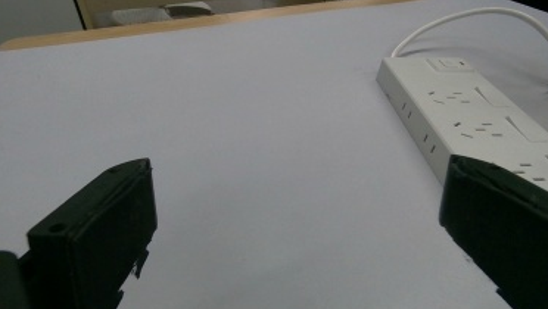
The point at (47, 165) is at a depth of 22.2 cm.
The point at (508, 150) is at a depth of 22.2 cm.
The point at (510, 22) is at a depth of 49.0 cm.
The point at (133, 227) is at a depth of 7.7 cm.
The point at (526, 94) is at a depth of 32.9 cm.
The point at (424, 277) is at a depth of 17.6 cm.
